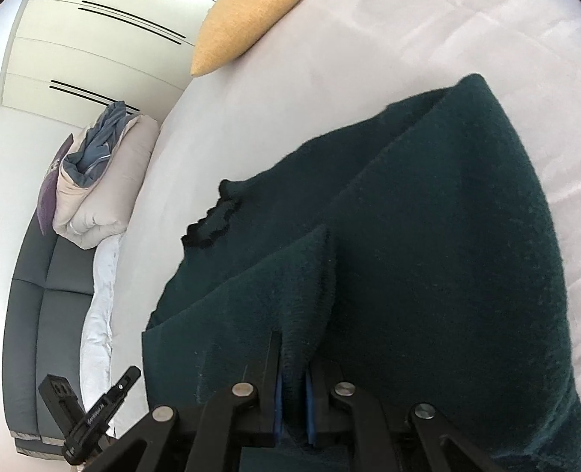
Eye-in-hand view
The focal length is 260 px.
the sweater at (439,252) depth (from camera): 4.0 inches
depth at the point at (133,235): 32.2 inches
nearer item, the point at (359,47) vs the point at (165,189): The point at (359,47)
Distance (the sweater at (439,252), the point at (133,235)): 37.2 inches
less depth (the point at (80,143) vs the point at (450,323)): The point at (450,323)
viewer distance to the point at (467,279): 3.6 inches
